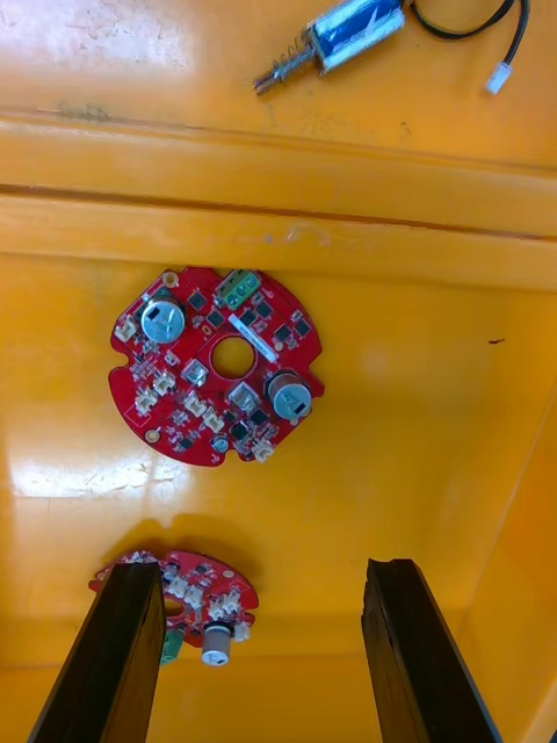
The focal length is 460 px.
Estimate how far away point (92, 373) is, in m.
0.204
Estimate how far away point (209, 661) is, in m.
0.258
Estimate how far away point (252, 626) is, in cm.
28.6
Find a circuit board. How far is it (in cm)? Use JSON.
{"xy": [168, 386], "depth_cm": 19.1}
